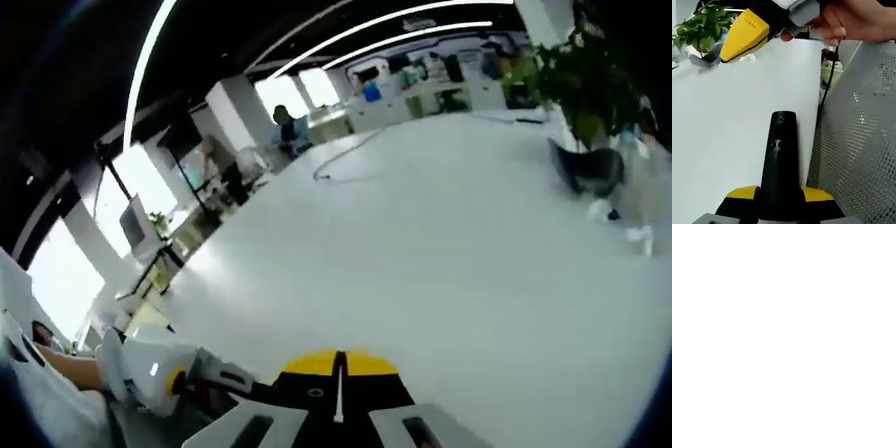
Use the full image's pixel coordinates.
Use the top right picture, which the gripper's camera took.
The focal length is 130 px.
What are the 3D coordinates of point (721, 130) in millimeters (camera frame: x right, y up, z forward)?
(-101, -28, 190)

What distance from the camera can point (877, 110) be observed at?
0.357ft

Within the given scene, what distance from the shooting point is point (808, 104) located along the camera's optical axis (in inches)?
9.64

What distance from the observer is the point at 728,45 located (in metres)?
0.09

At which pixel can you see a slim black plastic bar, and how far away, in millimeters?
(781, 167), 115 millimeters

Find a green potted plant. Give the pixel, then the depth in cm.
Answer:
[700,28], 39.0 cm

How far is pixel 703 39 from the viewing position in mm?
426

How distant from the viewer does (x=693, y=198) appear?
100 mm

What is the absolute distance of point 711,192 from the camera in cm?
11.0

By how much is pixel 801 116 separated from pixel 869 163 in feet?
0.44

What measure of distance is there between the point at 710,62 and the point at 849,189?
2.075 ft

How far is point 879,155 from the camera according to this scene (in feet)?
0.29

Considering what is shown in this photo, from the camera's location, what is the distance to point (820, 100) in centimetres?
26.5

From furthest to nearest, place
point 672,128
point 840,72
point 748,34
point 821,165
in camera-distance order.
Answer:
point 840,72 → point 672,128 → point 821,165 → point 748,34

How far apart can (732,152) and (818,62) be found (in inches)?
17.75

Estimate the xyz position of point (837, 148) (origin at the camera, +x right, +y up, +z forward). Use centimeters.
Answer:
(6.8, -4.6, 15.3)

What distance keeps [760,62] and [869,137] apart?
445mm

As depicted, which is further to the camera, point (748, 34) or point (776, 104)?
point (776, 104)

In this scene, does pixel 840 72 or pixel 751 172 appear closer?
pixel 751 172
